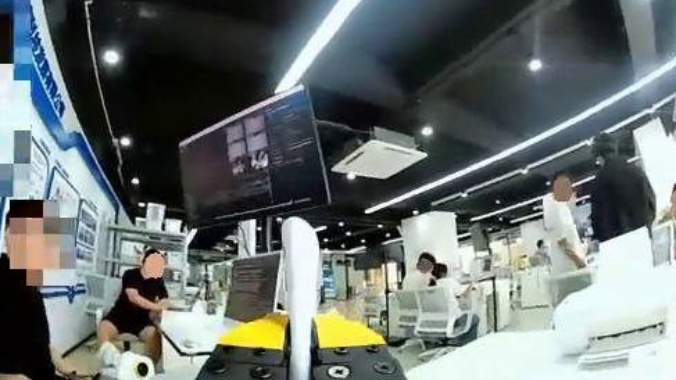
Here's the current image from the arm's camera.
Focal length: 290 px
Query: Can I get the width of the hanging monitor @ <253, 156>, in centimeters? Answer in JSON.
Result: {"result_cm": 33.6}
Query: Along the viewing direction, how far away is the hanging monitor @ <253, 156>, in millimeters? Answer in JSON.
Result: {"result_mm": 911}
